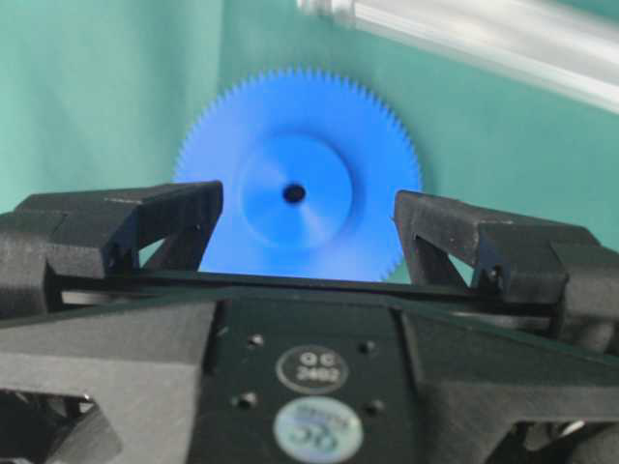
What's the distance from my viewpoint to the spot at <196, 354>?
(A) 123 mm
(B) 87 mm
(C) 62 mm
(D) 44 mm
(B)
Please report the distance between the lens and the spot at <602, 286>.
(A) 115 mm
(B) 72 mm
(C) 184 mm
(A)
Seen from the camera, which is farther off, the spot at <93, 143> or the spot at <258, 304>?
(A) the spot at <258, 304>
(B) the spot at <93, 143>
(B)
